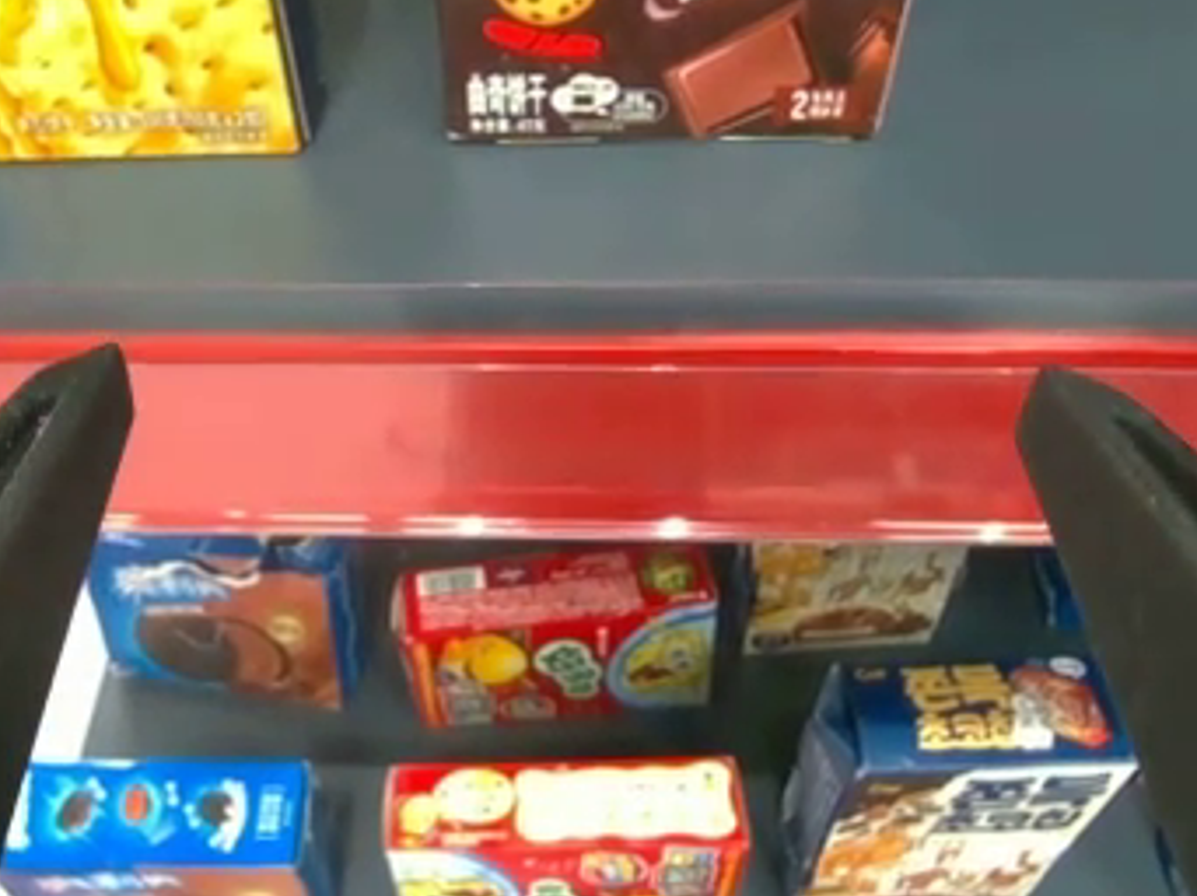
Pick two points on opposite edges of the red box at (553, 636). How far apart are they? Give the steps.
True size ≈ 13.9 cm
Endpoints: (403, 651), (716, 620)
Size in pixels = sqrt((716 - 403)^2 + (651 - 620)^2) = 315 px
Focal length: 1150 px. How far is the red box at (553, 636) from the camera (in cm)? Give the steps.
Depth = focal length * true size / size in pixels = 1150 * 13.9 / 315 = 50.7 cm
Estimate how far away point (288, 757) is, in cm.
53.7
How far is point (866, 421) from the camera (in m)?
0.199
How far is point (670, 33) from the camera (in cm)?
21.0
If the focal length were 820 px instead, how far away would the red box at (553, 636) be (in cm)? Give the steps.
Depth = focal length * true size / size in pixels = 820 * 13.9 / 315 = 36.2 cm
